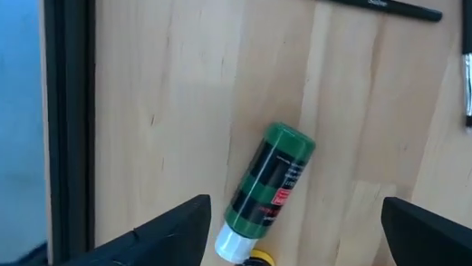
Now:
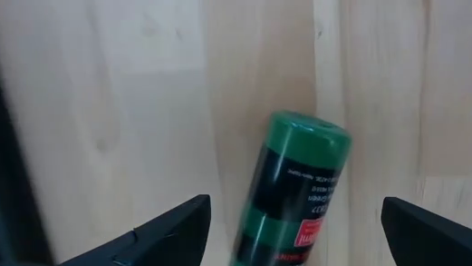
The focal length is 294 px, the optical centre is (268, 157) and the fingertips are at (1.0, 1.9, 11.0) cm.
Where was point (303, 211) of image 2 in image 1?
[280, 182]
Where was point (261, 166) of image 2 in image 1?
[260, 151]
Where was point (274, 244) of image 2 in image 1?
[259, 199]
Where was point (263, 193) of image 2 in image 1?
[258, 167]
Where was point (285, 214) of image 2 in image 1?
[269, 182]
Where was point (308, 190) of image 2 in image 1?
[286, 170]
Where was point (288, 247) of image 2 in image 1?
[267, 203]
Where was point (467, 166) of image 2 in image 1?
[383, 178]
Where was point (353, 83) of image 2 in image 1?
[324, 112]
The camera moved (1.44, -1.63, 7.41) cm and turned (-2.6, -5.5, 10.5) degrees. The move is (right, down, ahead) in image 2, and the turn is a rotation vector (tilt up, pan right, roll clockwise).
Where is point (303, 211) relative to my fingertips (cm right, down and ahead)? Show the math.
Same point in image 1: (280, 182)
Lens distortion: small
With the camera's turn undone = (280, 182) rotated by (2.6, 5.5, -10.5) degrees = (311, 164)
Parallax in y = 164 − 211 = -47 px
Pixels from centre = 164 − 157 = 7 px
Depth = (focal length × move down − pixels from centre × move ahead) / parallax = (294 × (-1.63) − 7 × 7.41) / (-47) = (-479.22 − 51.87) / (-47) = -531.09 / (-47) = 11.3 cm
Right of the camera = (x − centre x) × depth / focal length = (303 − 268) × 11.3 / 294 = 1.3 cm
Down from the camera = (y − centre y) × depth / focal length = (211 − 157) × 11.3 / 294 = 2.1 cm
Offset = (right, down, depth) − fingertips = (1.3, 2.1, 11.3) − (1.0, 1.9, 11.0) = (0.3, 0.2, 0.3) cm
Would closing now pinch that exact spot? yes
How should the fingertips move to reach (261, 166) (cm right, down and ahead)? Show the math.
Same point in image 1: (260, 151)
Lens distortion: small
With the camera's turn undone = (260, 151) rotated by (2.6, 5.5, -10.5) degrees = (286, 137)
Parallax in y = 137 − 166 = -29 px
Pixels from centre = 137 − 157 = -20 px
Depth = (focal length × move down − pixels from centre × move ahead) / parallax = (294 × (-1.63) − (-20) × 7.41) / (-29) = (-479.22 − (-148.2)) / (-29) = -331.02 / (-29) = 11.4 cm
Right of the camera = (x − centre x) × depth / focal length = (261 − 268) × 11.4 / 294 = -0.3 cm
Down from the camera = (y − centre y) × depth / focal length = (166 − 157) × 11.4 / 294 = 0.3 cm
Offset = (right, down, depth) − fingertips = (-0.3, 0.3, 11.4) − (1.0, 1.9, 11.0) = (-1.3, -1.6, 0.4) cm
Would closing now pinch that exact spot? maybe
